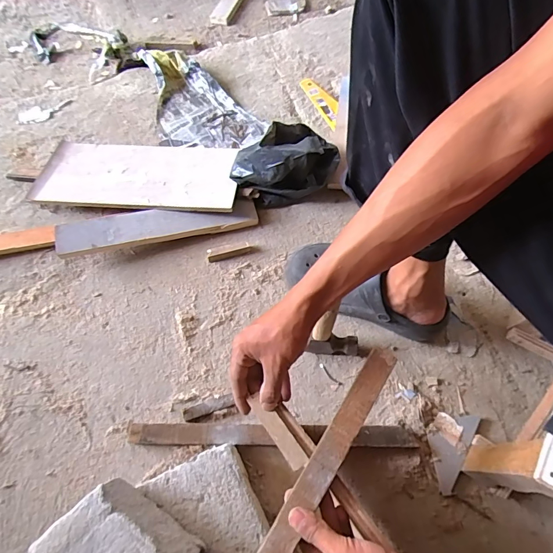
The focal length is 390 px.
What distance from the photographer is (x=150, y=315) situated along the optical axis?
67.6 centimetres

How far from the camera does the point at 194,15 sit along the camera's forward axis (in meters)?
1.083

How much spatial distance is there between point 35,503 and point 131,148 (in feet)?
2.146

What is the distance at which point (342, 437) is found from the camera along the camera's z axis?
406mm

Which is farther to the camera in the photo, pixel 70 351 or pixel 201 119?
pixel 201 119

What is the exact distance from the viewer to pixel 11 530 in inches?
21.53

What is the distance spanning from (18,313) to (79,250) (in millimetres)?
157

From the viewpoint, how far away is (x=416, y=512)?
1.774ft

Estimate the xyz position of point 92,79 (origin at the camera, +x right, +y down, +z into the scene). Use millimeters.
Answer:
(-440, -472, 927)

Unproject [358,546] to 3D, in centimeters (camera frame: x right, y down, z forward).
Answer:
(7.2, 23.5, 33.7)

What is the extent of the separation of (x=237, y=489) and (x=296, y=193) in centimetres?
50.1

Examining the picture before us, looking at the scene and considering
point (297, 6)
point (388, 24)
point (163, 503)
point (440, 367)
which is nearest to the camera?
point (388, 24)

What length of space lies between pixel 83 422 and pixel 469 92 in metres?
0.657

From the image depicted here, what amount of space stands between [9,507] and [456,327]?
2.424ft

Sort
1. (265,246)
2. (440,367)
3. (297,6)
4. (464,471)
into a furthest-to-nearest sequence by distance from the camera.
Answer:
(297,6)
(265,246)
(440,367)
(464,471)

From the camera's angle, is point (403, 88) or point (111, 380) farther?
point (111, 380)

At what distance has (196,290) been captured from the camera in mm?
694

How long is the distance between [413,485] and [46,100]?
3.550 ft

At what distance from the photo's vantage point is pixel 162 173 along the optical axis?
29.84 inches

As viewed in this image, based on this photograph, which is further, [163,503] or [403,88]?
[163,503]

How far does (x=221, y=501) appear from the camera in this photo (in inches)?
19.36

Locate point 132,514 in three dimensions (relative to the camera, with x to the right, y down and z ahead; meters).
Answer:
(-0.163, 0.271, 0.439)

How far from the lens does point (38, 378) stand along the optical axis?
631 millimetres
